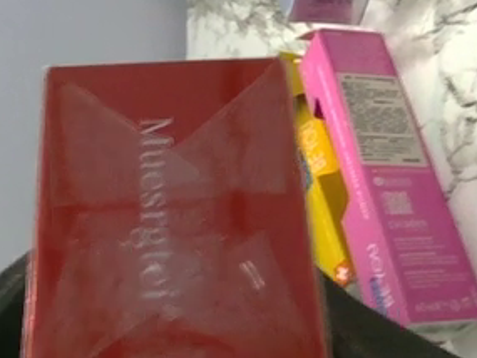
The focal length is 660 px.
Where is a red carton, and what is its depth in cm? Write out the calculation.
Location: (176, 315)
Edges: (30, 265), (309, 251)
Span in the image = sqrt((309 - 30)**2 + (265 - 251)**2) = 279 px
Physical span ~ 3.8 cm
Depth = focal length * physical span / span in the image = 660 * 3.8 / 279 = 9.0 cm
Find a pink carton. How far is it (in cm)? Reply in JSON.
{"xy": [407, 250], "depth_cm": 27.5}
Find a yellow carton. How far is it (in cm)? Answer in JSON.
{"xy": [325, 189], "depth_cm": 34.6}
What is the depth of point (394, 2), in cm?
33.5
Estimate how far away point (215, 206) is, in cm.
9.2
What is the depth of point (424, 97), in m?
0.309
